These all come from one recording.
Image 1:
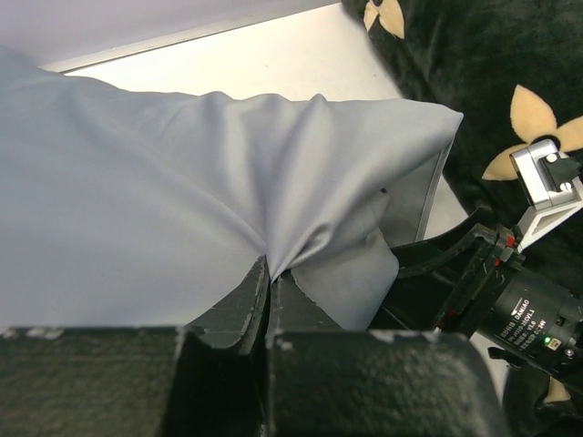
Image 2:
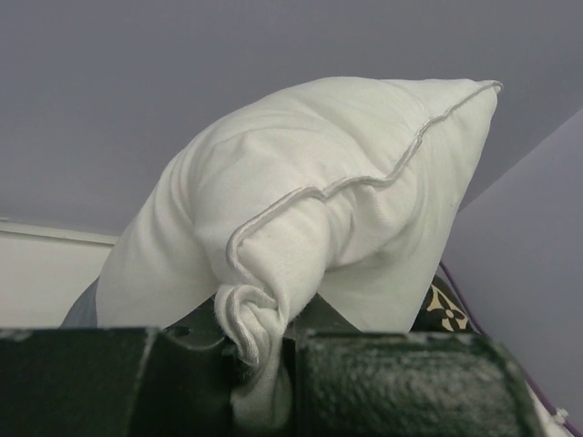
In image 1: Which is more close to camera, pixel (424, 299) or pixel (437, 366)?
Pixel (437, 366)

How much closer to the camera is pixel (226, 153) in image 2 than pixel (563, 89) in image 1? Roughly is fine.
278mm

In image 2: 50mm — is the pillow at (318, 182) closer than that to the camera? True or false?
False

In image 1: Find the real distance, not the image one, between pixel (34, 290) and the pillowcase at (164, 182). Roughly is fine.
125mm

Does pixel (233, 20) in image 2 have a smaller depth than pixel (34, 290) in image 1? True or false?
False

